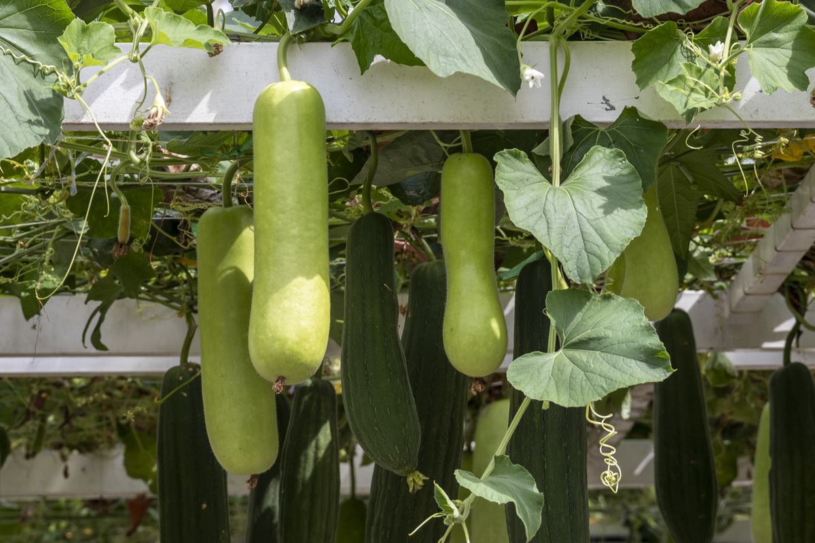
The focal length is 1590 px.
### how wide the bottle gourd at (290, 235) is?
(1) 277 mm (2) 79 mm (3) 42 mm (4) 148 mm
(2)

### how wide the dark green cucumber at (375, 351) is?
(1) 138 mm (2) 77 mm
(2)

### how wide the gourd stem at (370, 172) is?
11 mm.

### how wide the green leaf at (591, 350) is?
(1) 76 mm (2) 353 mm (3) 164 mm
(3)

